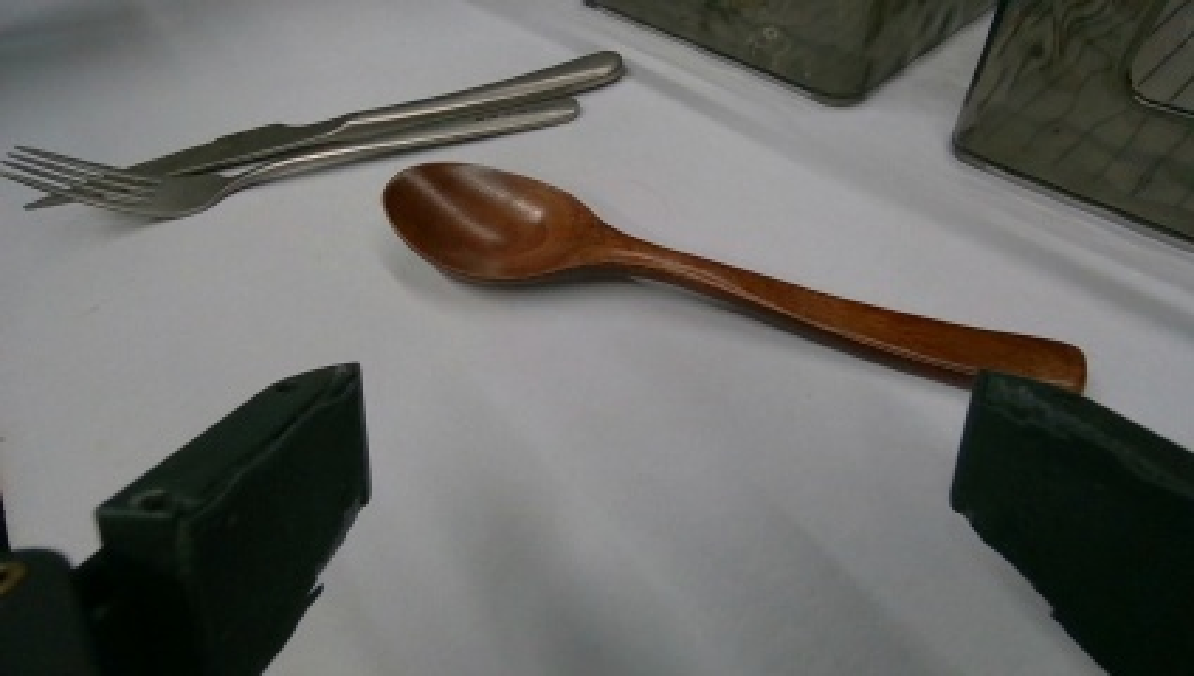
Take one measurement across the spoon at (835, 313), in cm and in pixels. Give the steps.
Real size ≈ 17.5 cm
Edges: (385, 200), (1081, 375)
Size in the image = √((1081 − 385)² + (375 − 200)²) = 718 px
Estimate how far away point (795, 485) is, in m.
0.12
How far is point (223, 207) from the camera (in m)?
0.21
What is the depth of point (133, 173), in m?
0.23
